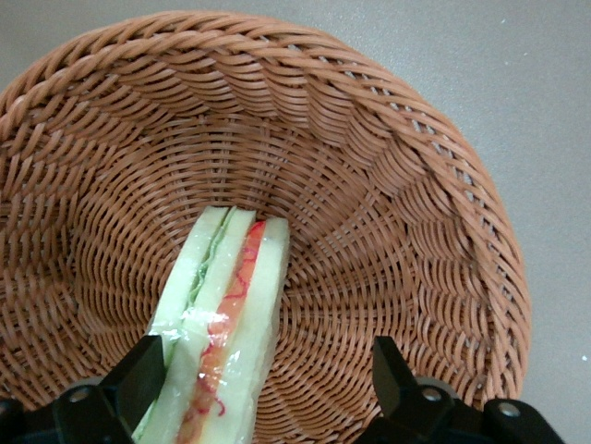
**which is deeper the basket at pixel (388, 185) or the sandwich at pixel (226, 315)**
basket

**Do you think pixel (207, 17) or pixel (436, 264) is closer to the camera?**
pixel (207, 17)

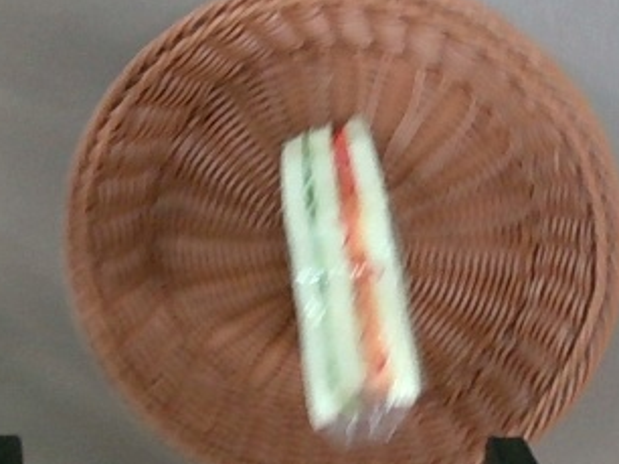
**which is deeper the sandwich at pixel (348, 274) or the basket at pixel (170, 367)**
basket

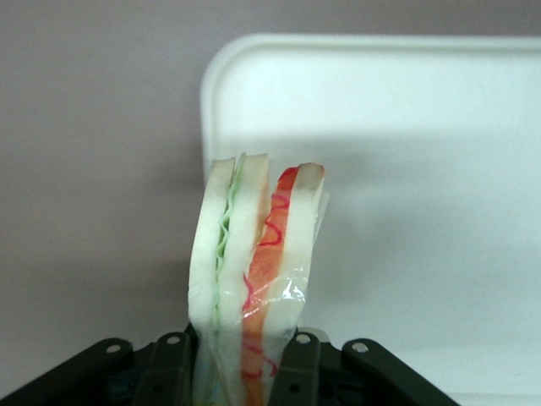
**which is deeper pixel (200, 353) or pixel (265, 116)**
pixel (265, 116)

